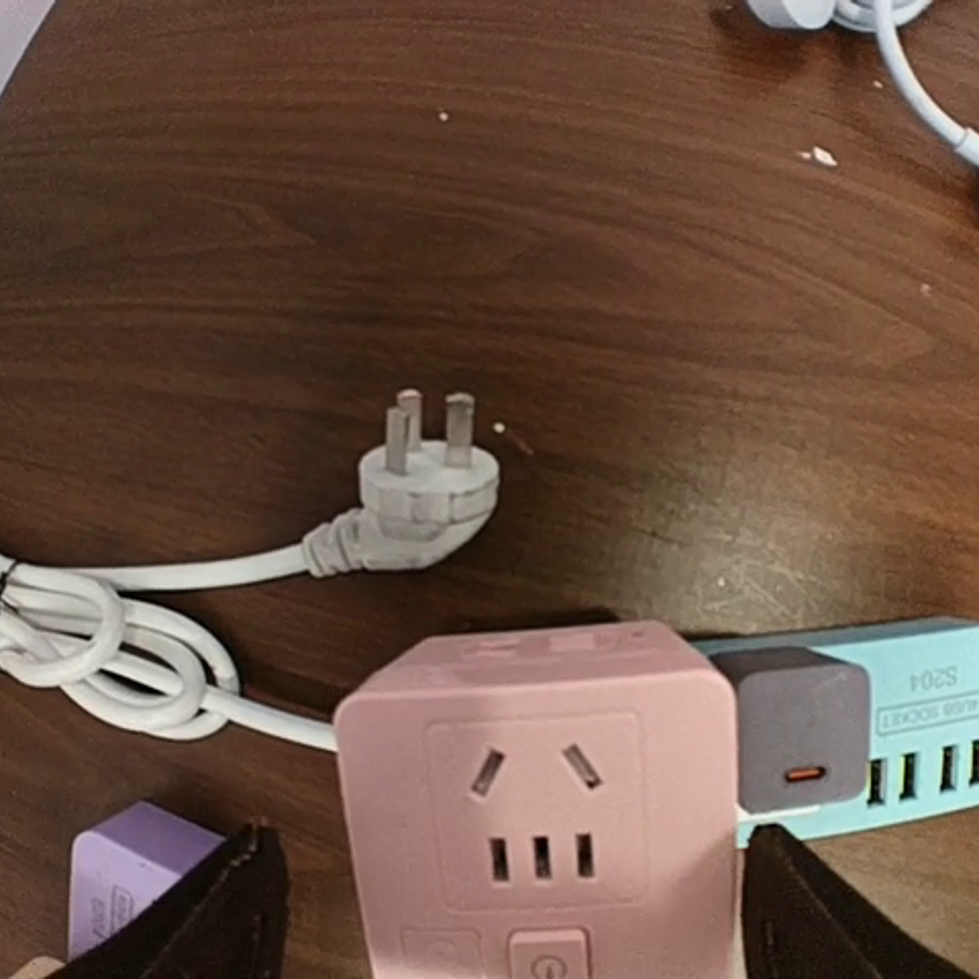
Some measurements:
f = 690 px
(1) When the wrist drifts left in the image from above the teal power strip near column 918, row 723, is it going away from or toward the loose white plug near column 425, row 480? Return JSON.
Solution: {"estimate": "toward"}
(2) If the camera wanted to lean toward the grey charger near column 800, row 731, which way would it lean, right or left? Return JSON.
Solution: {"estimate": "right"}
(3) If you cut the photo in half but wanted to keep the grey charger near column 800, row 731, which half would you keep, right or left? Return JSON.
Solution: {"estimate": "right"}
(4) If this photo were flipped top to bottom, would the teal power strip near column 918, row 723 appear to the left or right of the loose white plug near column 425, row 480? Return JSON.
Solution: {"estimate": "right"}
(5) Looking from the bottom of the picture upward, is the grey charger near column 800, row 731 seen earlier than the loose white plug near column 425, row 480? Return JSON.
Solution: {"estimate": "yes"}
